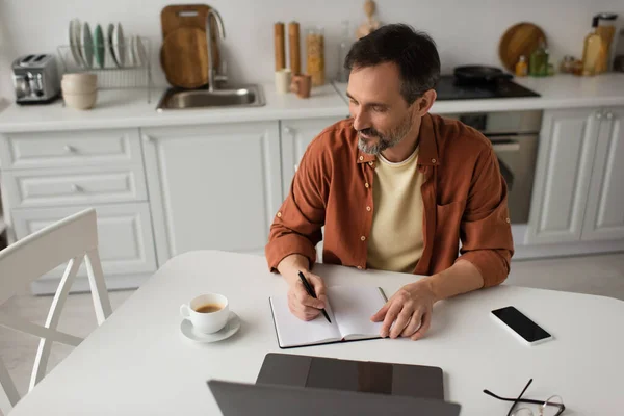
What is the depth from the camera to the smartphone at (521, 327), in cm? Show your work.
Opposite edges: (497, 308), (543, 342)
Physical size across the view: about 11.4 cm
Size in the image = sqrt((543 - 497)^2 + (342 - 308)^2) = 57 px
Focal length: about 590 px
Depth = focal length * physical size / size in the image = 590 * 11.4 / 57 = 118.0 cm
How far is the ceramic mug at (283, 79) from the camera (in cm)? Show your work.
Opposite edges: (282, 69), (283, 93)
Physical size across the view: about 11.6 cm
Size in the image = sqrt((283 - 282)^2 + (93 - 69)^2) = 24 px
Depth = focal length * physical size / size in the image = 590 * 11.6 / 24 = 285.2 cm
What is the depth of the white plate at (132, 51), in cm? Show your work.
Opposite edges: (130, 36), (132, 66)
Physical size across the view: about 14.6 cm
Size in the image = sqrt((132 - 130)^2 + (66 - 36)^2) = 30 px
Depth = focal length * physical size / size in the image = 590 * 14.6 / 30 = 287.1 cm
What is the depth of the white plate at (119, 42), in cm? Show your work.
Opposite edges: (116, 23), (121, 67)
Physical size across the view: about 20.9 cm
Size in the image = sqrt((121 - 116)^2 + (67 - 23)^2) = 44 px
Depth = focal length * physical size / size in the image = 590 * 20.9 / 44 = 280.2 cm
